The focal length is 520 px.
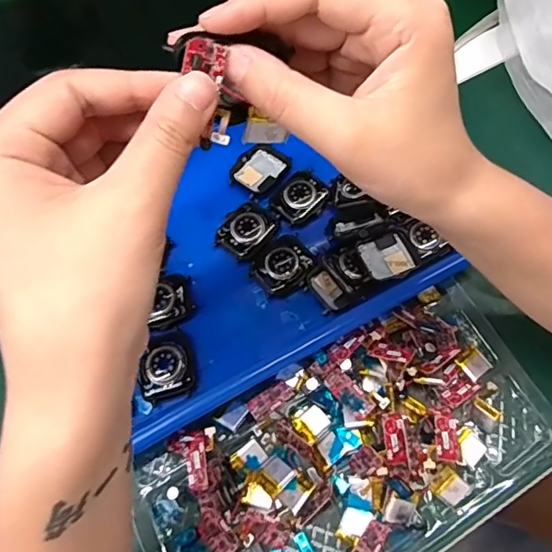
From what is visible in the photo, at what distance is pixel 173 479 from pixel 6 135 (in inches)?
9.99

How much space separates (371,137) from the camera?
183 mm

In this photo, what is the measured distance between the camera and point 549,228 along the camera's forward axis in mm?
229

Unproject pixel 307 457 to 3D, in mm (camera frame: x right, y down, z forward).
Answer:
(21, 115, 341)

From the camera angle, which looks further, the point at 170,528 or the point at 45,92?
the point at 170,528

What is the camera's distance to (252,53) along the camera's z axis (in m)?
0.18

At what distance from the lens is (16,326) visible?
0.16 m

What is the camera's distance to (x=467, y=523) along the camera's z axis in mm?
320

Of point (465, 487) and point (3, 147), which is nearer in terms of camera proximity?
point (3, 147)

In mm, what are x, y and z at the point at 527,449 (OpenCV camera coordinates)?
(165, 112, 334)

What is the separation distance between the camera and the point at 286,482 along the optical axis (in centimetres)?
32.6

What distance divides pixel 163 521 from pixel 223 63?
281 millimetres

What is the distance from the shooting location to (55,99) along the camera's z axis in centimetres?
16.8

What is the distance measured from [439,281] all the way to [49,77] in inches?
11.46

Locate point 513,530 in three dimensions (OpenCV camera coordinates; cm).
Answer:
(23.5, 24.9, 51.1)

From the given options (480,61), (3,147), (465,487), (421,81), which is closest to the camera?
(3,147)

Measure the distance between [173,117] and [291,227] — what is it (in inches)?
8.74

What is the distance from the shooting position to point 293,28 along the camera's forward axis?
0.19m

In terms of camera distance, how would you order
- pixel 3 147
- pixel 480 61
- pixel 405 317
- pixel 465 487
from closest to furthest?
pixel 3 147 < pixel 465 487 < pixel 405 317 < pixel 480 61

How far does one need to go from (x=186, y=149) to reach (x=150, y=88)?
0.03 m

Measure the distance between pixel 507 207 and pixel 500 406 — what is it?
0.18 m

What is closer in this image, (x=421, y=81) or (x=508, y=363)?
(x=421, y=81)

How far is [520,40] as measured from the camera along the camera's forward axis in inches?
16.08
